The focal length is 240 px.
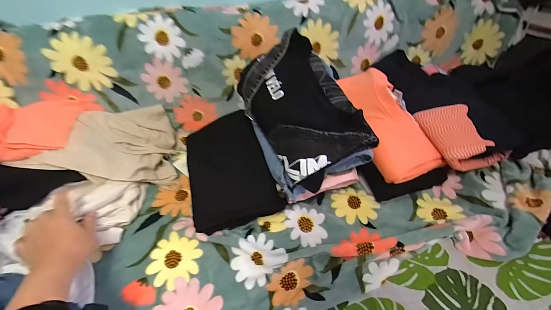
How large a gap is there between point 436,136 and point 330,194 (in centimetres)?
26.1

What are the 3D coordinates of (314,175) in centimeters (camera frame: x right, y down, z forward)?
(6.4, 3.4, 40.2)

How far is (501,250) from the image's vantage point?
0.43 metres

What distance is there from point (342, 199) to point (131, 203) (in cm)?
46.6

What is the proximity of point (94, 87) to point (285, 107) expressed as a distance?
0.48 m

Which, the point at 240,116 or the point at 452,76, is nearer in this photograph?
the point at 240,116

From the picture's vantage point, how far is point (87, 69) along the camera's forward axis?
1.844 ft

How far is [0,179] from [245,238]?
0.49 metres

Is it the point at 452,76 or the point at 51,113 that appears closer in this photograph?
the point at 51,113

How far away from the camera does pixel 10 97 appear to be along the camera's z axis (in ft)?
1.82

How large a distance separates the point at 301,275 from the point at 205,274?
0.18 metres

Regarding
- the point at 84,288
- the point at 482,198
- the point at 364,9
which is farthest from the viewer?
the point at 364,9

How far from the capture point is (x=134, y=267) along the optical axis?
0.44m

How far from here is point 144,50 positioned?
568 millimetres

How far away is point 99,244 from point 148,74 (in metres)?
0.39

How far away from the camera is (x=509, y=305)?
38.8 centimetres

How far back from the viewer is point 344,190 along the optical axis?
0.57 meters

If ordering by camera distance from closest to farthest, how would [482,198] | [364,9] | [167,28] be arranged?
[482,198] < [167,28] < [364,9]

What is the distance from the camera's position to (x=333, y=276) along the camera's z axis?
0.45m

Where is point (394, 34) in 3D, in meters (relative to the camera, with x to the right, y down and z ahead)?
(0.338, -0.344, 0.687)

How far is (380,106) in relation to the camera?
54.2 centimetres

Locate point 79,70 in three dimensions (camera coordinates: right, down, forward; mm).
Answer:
(-454, -196, 557)
